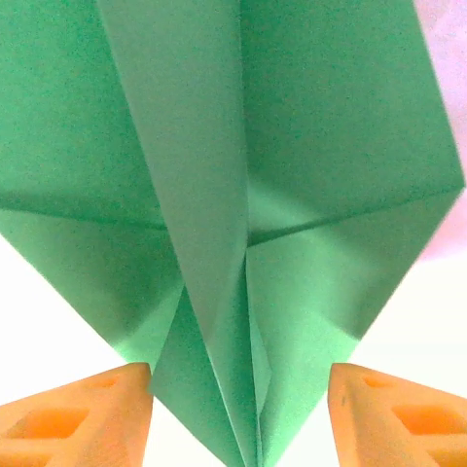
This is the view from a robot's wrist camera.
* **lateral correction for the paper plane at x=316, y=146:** Right by 1.5cm
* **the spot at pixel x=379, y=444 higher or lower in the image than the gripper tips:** Lower
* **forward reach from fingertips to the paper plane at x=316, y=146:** 0.8cm
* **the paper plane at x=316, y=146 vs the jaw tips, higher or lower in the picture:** Higher
